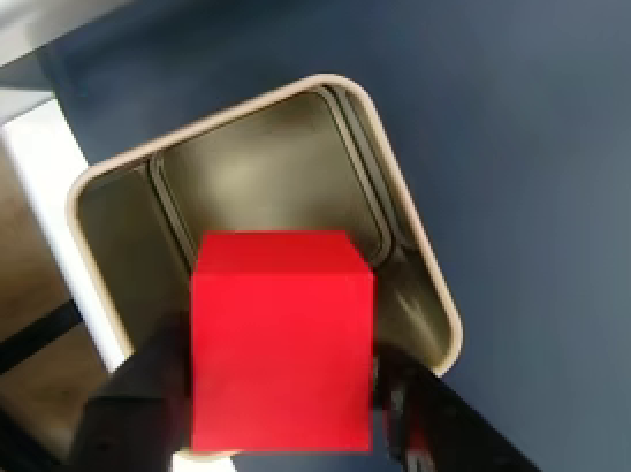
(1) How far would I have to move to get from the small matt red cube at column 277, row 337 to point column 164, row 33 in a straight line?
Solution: 11.2 centimetres
